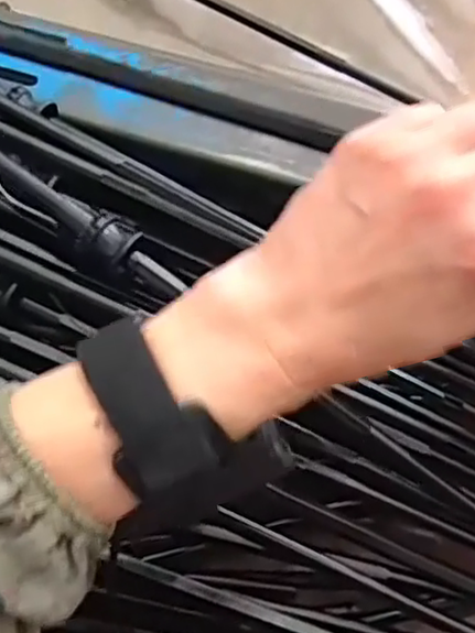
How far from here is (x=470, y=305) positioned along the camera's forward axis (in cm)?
23.1

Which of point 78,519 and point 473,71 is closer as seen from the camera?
point 78,519

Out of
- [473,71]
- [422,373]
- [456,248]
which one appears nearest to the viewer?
[456,248]

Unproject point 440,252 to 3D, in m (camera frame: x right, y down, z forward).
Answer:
(0.062, -0.019, 0.220)

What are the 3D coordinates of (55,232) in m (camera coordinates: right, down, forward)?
(-0.100, -0.046, 0.406)

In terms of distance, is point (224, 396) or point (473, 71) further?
point (473, 71)

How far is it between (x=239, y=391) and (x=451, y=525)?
0.205m

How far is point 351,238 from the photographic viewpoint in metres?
0.233

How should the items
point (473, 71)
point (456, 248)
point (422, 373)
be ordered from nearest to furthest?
point (456, 248) → point (422, 373) → point (473, 71)

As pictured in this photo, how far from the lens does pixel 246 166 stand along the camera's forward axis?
0.454m

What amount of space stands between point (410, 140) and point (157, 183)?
222mm

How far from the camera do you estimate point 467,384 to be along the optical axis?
0.439m

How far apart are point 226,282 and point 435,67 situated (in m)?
0.426

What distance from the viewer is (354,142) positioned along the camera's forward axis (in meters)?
0.247

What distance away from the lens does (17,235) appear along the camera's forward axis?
0.403 m

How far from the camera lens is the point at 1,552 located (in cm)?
22.1

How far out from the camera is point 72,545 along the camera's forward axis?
0.775 feet

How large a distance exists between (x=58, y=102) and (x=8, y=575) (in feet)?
1.073

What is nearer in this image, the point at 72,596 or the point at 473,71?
the point at 72,596

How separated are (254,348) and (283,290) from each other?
21 mm

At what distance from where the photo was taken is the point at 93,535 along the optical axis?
240mm

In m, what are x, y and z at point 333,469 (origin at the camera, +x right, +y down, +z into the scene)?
(0.051, 0.081, 0.391)

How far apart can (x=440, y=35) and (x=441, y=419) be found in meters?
0.348
